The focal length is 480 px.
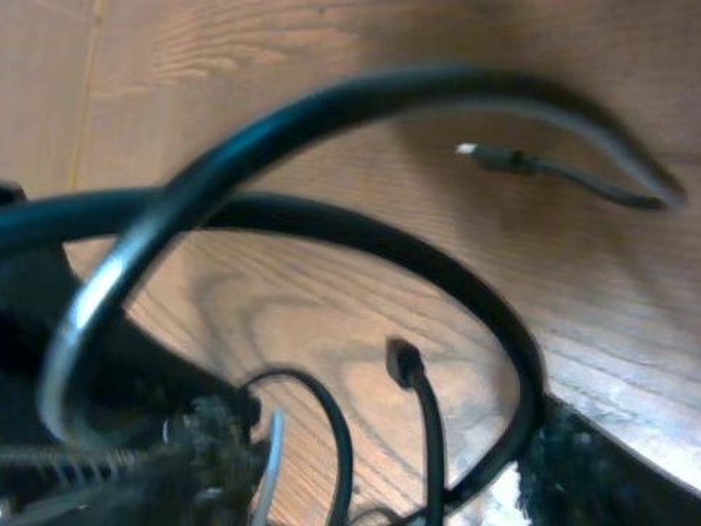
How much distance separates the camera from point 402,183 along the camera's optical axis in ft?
0.916

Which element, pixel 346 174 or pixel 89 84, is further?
pixel 89 84

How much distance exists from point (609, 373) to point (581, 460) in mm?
151

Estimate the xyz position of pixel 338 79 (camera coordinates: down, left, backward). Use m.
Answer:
(-0.127, 0.008, -0.327)

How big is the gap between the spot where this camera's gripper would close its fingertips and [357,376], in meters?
0.206

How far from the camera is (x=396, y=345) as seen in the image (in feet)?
0.904

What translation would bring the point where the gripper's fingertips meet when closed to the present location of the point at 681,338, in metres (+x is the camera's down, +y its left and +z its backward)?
(-0.006, -0.124, -0.081)

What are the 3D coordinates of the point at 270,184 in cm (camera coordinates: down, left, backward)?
(-6.2, 6.3, -38.0)

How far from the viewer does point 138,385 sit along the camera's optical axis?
121 millimetres

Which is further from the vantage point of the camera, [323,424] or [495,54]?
[323,424]

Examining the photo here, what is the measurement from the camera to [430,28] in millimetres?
271

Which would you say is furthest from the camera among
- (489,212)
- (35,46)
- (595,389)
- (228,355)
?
(35,46)

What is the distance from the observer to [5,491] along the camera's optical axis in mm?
114

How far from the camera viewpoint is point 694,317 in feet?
0.568

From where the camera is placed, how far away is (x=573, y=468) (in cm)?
6.5

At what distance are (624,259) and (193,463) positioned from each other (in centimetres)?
18.3

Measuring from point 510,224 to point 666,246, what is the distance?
6.7 centimetres

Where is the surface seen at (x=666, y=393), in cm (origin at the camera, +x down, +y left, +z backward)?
(5.0, -12.1, -17.9)

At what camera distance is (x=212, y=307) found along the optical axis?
0.436 m

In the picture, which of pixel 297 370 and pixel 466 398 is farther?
pixel 297 370

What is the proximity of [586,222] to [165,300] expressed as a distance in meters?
0.435

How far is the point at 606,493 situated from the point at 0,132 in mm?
895

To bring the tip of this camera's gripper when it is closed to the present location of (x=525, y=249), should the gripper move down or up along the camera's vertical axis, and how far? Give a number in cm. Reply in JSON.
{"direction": "up", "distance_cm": 4.1}

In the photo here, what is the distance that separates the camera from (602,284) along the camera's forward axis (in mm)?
197

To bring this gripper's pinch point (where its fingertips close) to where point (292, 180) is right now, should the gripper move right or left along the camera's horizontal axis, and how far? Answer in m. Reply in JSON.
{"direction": "left", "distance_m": 0.044}

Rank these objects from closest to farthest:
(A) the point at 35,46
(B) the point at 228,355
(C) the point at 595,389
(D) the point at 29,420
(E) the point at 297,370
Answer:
(D) the point at 29,420 → (C) the point at 595,389 → (E) the point at 297,370 → (B) the point at 228,355 → (A) the point at 35,46

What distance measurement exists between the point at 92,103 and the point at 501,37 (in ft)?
2.412
